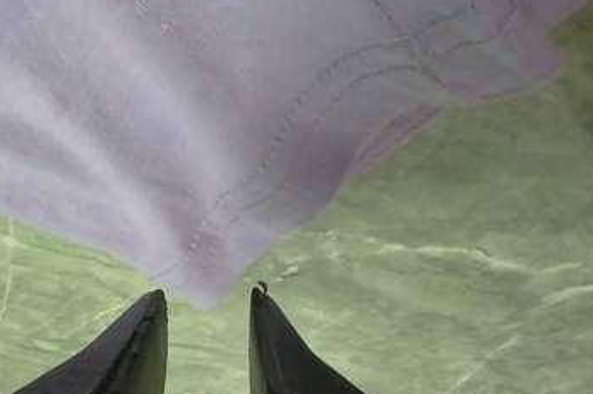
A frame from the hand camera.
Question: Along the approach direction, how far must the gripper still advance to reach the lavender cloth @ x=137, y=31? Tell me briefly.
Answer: 36 millimetres along the approach axis.

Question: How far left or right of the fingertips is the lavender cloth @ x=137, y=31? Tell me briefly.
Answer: I'd say 14 millimetres left.

